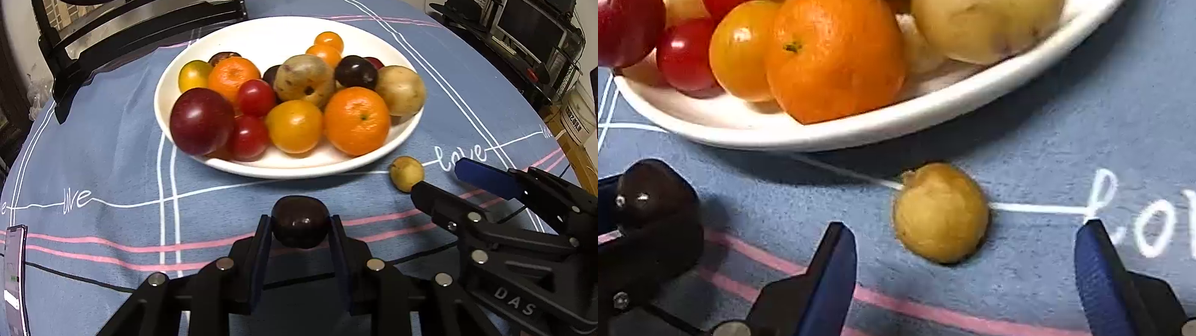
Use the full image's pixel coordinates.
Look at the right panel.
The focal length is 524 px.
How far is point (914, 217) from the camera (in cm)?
13.6
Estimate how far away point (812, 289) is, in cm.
9.1
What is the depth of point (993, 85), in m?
0.142
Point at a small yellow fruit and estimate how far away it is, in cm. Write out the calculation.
Position in the image: (940, 212)
Edges: (896, 195), (987, 233)
Size in the image = √((987 − 896)² + (233 − 195)²) = 99 px
Physical size ≈ 2.7 cm
Depth = focal length × physical size ÷ size in the image = 524 × 2.7 ÷ 99 = 14.3 cm
